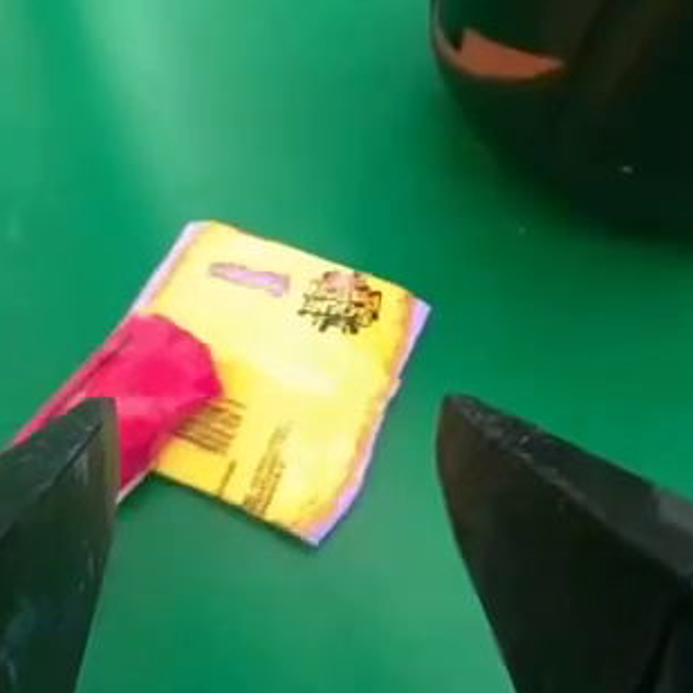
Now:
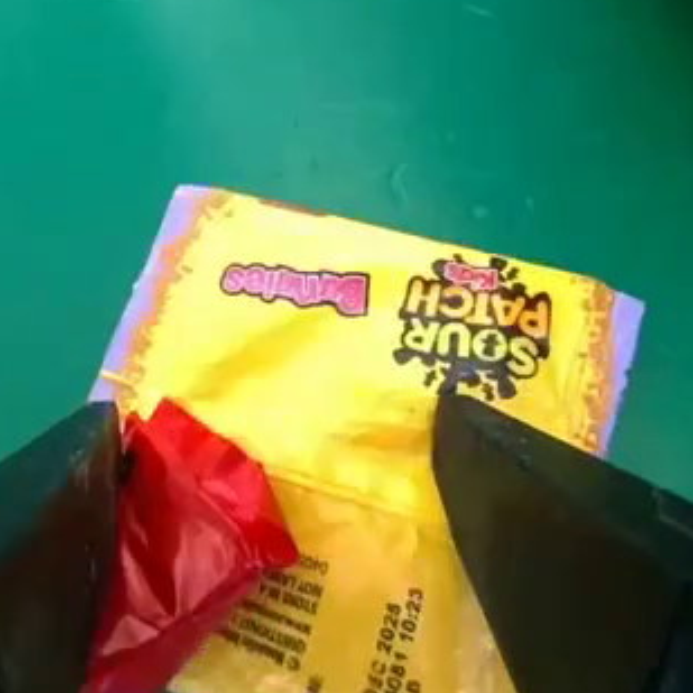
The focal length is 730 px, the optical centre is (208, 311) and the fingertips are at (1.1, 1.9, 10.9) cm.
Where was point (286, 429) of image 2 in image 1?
[233, 342]
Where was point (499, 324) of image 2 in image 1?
[353, 300]
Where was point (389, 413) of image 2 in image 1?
[290, 339]
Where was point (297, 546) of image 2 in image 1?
[225, 393]
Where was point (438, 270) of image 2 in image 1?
[326, 276]
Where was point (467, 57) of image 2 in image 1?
[346, 169]
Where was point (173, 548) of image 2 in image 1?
[155, 389]
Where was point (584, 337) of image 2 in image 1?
[397, 314]
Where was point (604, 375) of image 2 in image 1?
[405, 333]
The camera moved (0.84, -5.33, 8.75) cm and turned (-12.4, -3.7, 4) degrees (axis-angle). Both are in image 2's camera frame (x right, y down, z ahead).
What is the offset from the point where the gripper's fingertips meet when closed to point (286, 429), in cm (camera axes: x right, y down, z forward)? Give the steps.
Same point in image 1: (233, 342)
Lens distortion: small
Without the rotation = (233, 342) rotated by (12.4, 3.7, -4) degrees = (278, 179)
Shift in y = 179 − 429 = -250 px
Pixels from centre = 179 − 311 = -132 px
Depth = (focal length × move down − pixels from centre × move ahead) ÷ shift = (730 × (-5.33) − (-132) × 8.75) ÷ (-250) = (-3890.9 − (-1155)) ÷ (-250) = -2735.9 ÷ (-250) = 10.9 cm
Right of the camera = (x − centre x) × depth ÷ focal length = (286 − 208) × 10.9 ÷ 730 = 1.2 cm
Down from the camera = (y − centre y) × depth ÷ focal length = (429 − 311) × 10.9 ÷ 730 = 1.8 cm
Offset = (right, down, depth) − fingertips = (1.2, 1.8, 10.9) − (1.1, 1.9, 10.9) = (0.1, -0.1, 0.0) cm
Is that point where the fingertips would close? yes
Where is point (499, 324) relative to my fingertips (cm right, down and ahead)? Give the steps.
Same point in image 1: (353, 300)
Lens distortion: small
Without the rotation = (353, 300) rotated by (12.4, 3.7, -4) degrees = (401, 125)
Shift in y = 125 − 324 = -199 px
Pixels from centre = 125 − 311 = -186 px
Depth = (focal length × move down − pixels from centre × move ahead) ÷ shift = (730 × (-5.33) − (-186) × 8.75) ÷ (-199) = (-3890.9 − (-1627.5)) ÷ (-199) = -2263.4 ÷ (-199) = 11.4 cm
Right of the camera = (x − centre x) × depth ÷ focal length = (499 − 208) × 11.4 ÷ 730 = 4.5 cm
Down from the camera = (y − centre y) × depth ÷ focal length = (324 − 311) × 11.4 ÷ 730 = 0.2 cm
Offset = (right, down, depth) − fingertips = (4.5, 0.2, 11.4) − (1.1, 1.9, 10.9) = (3.4, -1.7, 0.5) cm
Is that point where the fingertips would close? maybe
